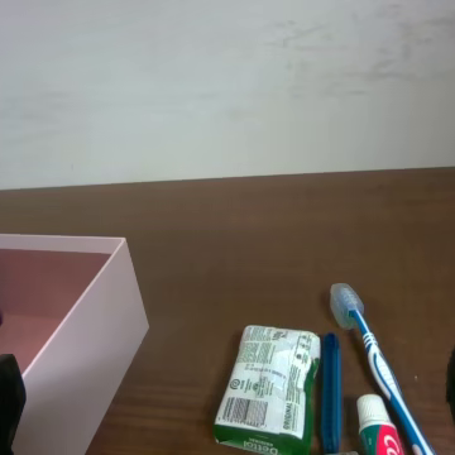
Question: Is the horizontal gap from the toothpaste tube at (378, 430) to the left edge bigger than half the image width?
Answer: Yes.

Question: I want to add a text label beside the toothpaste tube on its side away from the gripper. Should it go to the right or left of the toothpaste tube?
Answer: Right.

